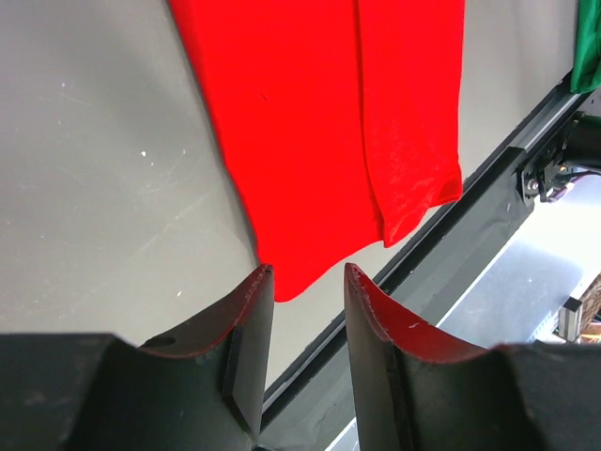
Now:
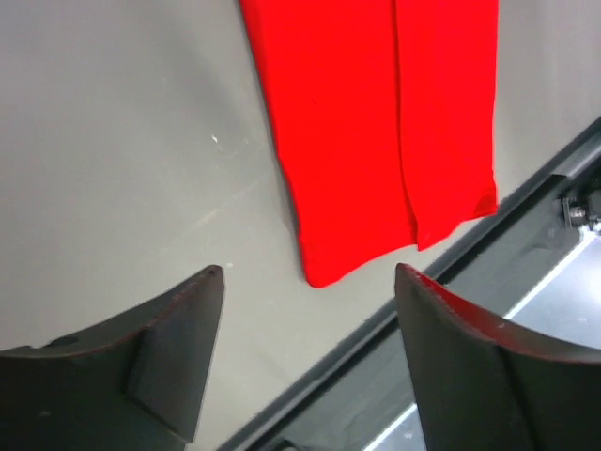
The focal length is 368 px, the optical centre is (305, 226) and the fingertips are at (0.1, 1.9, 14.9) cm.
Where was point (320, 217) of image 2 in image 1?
[279, 228]
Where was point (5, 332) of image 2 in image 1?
out of view
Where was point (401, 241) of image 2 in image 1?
[367, 239]
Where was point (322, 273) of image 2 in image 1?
[285, 285]
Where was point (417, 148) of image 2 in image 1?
[381, 140]
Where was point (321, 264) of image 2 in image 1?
[283, 276]
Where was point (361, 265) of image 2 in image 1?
[326, 271]
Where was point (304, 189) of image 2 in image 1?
[259, 199]
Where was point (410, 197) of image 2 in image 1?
[376, 193]
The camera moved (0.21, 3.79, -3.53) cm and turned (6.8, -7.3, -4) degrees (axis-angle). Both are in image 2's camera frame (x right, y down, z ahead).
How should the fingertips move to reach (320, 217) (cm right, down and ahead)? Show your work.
In image 1: (279, 228)
Lens distortion: small
Without the rotation = (279, 228) rotated by (-6.8, 7.3, 4) degrees = (324, 272)
Shift in y = 272 − 217 = 55 px
Pixels from centre = 272 − 226 = 46 px
Depth = (focal length × move down − pixels from centre × move ahead) ÷ shift = (368 × 3.79 − 46 × (-3.53)) ÷ 55 = (1394.72 − (-162.38)) ÷ 55 = 1557.1 ÷ 55 = 28.3 cm
Right of the camera = (x − centre x) × depth ÷ focal length = (320 − 305) × 28.3 ÷ 368 = 1.2 cm
Down from the camera = (y − centre y) × depth ÷ focal length = (217 − 226) × 28.3 ÷ 368 = -0.7 cm
From the fingertips = (right, down, depth) − fingertips = (1.2, -0.7, 28.3) − (0.1, 1.9, 14.9) = (1.1, -2.6, 13.4) cm
Between the fingers? no
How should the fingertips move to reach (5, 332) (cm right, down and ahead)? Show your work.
In image 1: out of view, so can't triangulate
Depth by eye ≈ 22.3 cm
Right of the camera ≈ -18.4 cm
Down from the camera ≈ 6.5 cm
From the fingertips = (right, down, depth) − fingertips = (-18.4, 6.5, 22.3) − (0.1, 1.9, 14.9) = (-18.5, 4.6, 7.4) cm
Between the fingers? no
